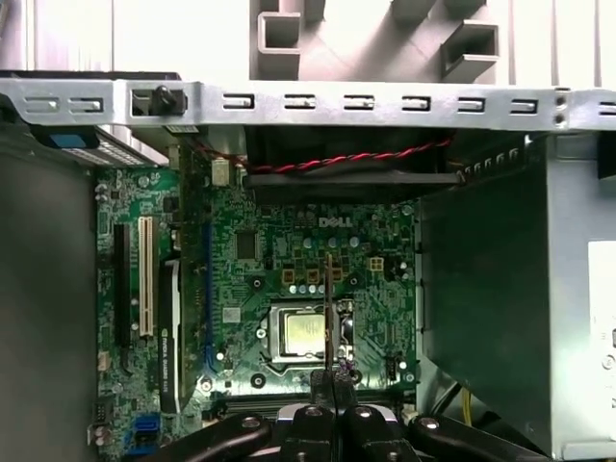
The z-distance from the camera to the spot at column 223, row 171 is 26.8cm.
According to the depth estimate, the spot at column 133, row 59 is 30.2cm from the camera.
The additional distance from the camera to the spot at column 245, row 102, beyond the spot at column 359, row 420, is 3.1cm.
